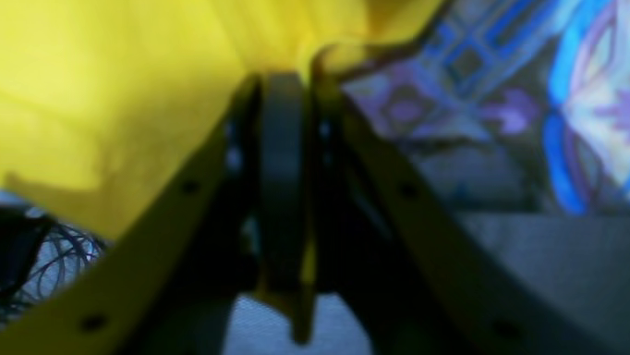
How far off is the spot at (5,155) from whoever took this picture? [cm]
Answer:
I'd estimate 12.1 centimetres.
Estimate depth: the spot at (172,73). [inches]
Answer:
Somewhere near 4.4 inches.
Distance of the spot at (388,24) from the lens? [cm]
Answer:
11.6 centimetres.
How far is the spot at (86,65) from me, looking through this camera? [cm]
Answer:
Approximately 11.6 centimetres.
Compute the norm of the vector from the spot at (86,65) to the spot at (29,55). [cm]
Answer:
Best guess: 1.5 centimetres.
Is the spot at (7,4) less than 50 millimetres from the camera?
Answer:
No
